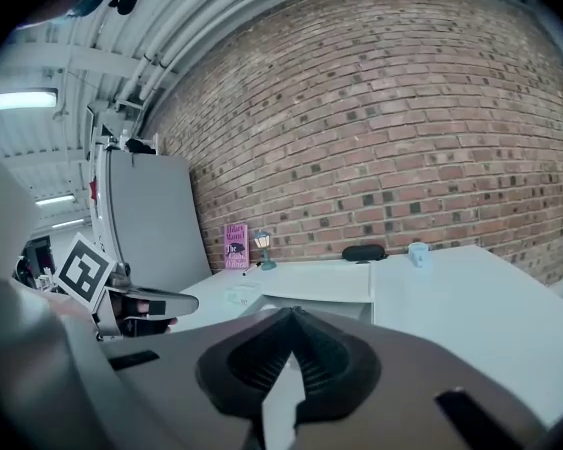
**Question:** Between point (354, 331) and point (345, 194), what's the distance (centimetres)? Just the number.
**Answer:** 58.1

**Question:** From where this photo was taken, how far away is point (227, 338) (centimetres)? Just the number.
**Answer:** 6.1

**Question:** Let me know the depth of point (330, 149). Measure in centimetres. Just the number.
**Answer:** 57.0

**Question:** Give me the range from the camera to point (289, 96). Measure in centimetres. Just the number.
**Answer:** 60.7

